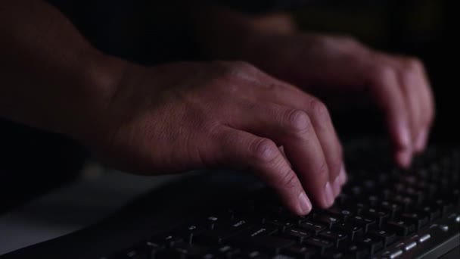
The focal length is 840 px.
Q1. Distance of the key cap located at (262,242) from the lens? Give it in centimetres.
A1. Approximately 48.1 cm

